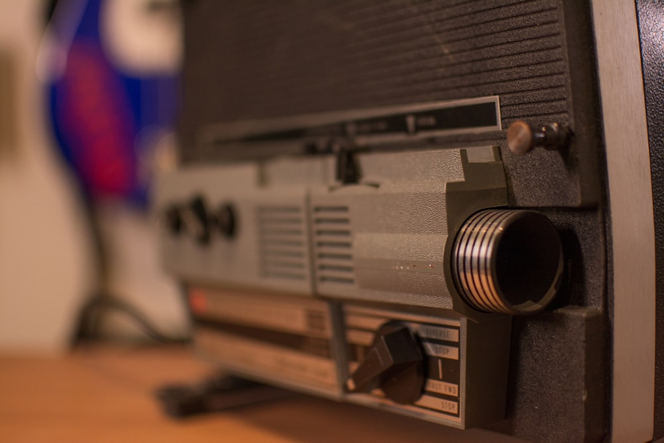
What distance is the tuning dial at (392, 365) from the camera at? Reply in plain English.
About 0.372 m from the camera.
Ignore everything else; how wide is the tuning dial at (392, 365)? Reply in plain English.
It's about 0.024 m across.
